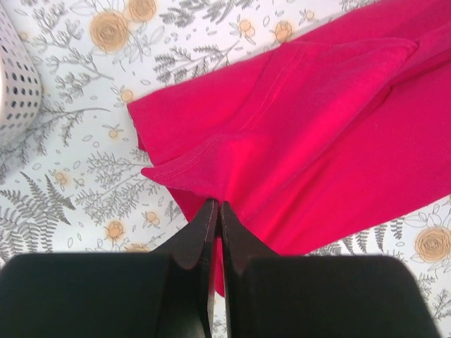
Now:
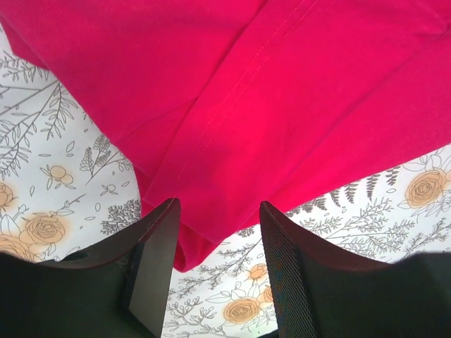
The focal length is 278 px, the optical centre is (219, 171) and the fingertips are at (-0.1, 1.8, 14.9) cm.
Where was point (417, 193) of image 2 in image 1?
[427, 248]
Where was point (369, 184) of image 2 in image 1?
[378, 236]
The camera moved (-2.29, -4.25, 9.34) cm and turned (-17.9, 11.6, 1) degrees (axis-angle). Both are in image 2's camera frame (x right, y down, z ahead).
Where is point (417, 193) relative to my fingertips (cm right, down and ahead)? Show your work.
Match in image 1: (427, 248)
Lens distortion: small
Without the rotation = (427, 248) rotated by (17.9, -11.6, -1) degrees = (345, 153)
Disparity in x = 345 − 417 = -72 px
Pixels from centre = 345 − 219 = 126 px
Depth = (focal length × move right − pixels from centre × move ahead) ÷ disparity = (278 × (-2.29) − 126 × 9.34) ÷ (-72) = (-636.62 − 1176.84) ÷ (-72) = -1813.46 ÷ (-72) = 25.2 cm
Right of the camera ≈ 18.2 cm
Down from the camera ≈ 2.1 cm
Offset = (right, down, depth) − fingertips = (18.2, 2.1, 25.2) − (-0.1, 1.8, 14.9) = (18.3, 0.3, 10.3) cm
Between the fingers? no
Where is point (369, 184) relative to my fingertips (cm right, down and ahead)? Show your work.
Match in image 1: (378, 236)
Lens distortion: small
Without the rotation = (378, 236) rotated by (17.9, -11.6, -1) degrees = (308, 144)
Disparity in x = 308 − 369 = -61 px
Pixels from centre = 308 − 219 = 89 px
Depth = (focal length × move right − pixels from centre × move ahead) ÷ disparity = (278 × (-2.29) − 89 × 9.34) ÷ (-61) = (-636.62 − 831.26) ÷ (-61) = -1467.88 ÷ (-61) = 24.1 cm
Right of the camera = (x − centre x) × depth ÷ focal length = (369 − 219) × 24.1 ÷ 278 = 13.0 cm
Down from the camera = (y − centre y) × depth ÷ focal length = (184 − 171) × 24.1 ÷ 278 = 1.1 cm
Offset = (right, down, depth) − fingertips = (13.0, 1.1, 24.1) − (-0.1, 1.8, 14.9) = (13.1, -0.7, 9.2) cm
Between the fingers? no
